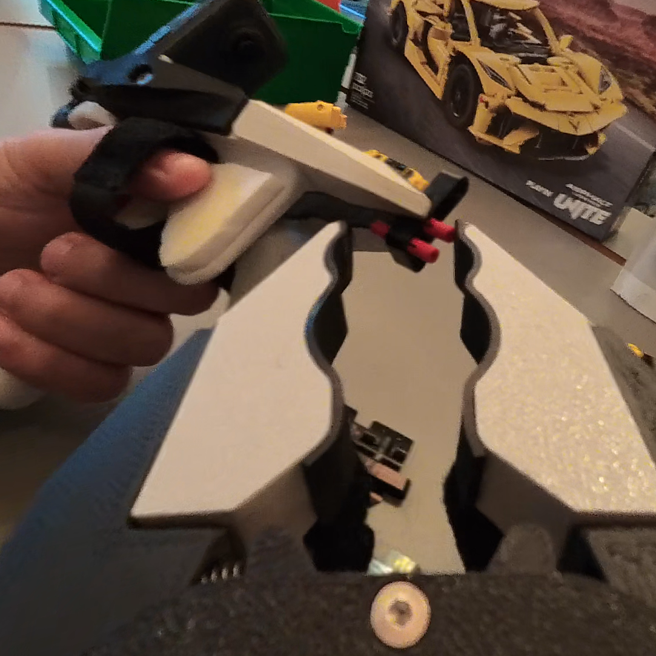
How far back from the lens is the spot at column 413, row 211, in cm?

approximately 13.1 centimeters

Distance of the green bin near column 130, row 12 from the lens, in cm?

approximately 43.8 centimeters

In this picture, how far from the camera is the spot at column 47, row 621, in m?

approximately 0.062 meters

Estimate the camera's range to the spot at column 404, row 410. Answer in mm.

approximately 273 millimeters

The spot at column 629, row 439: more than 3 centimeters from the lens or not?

yep

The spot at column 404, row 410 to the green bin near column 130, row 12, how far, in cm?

approximately 42.2 centimeters

